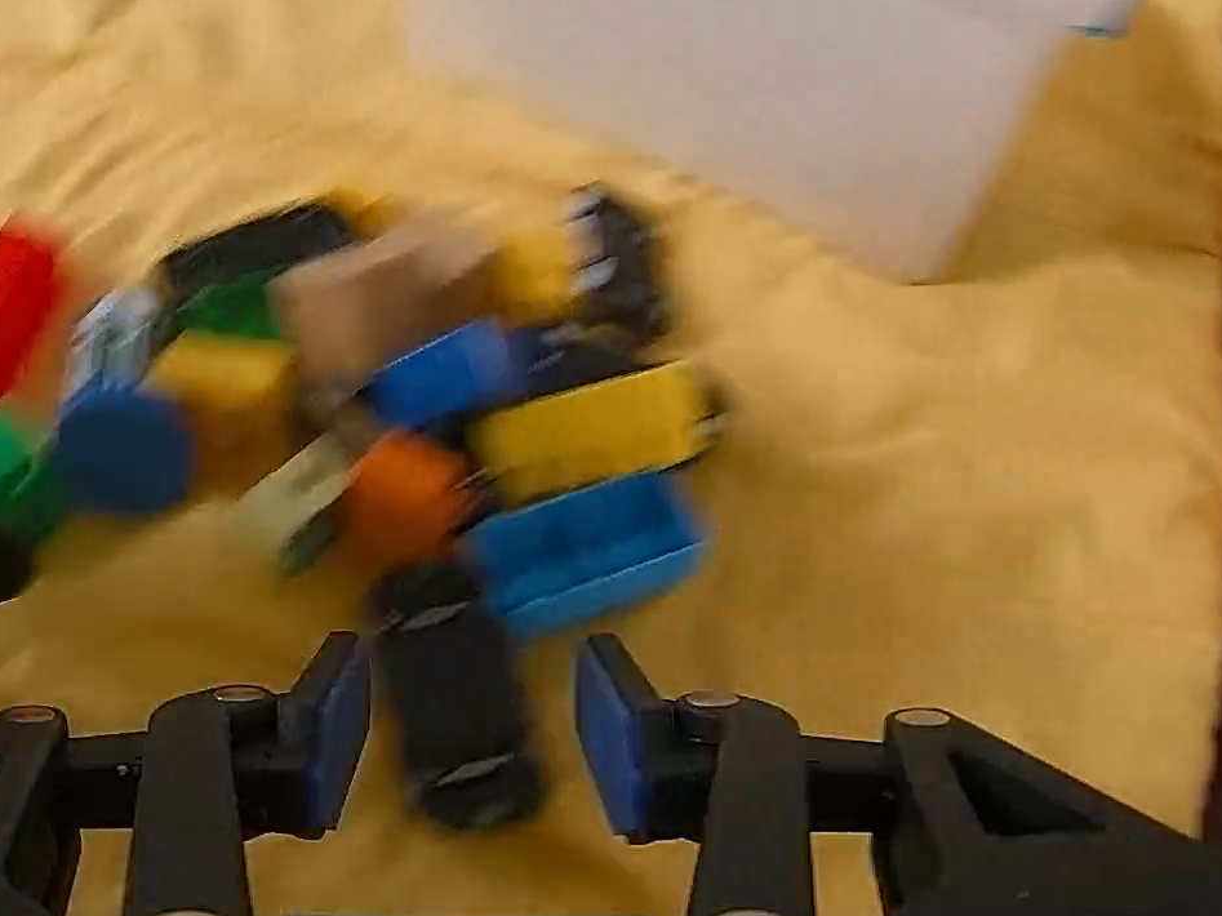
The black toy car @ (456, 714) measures 3 cm across.
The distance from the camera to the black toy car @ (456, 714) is 19 cm.
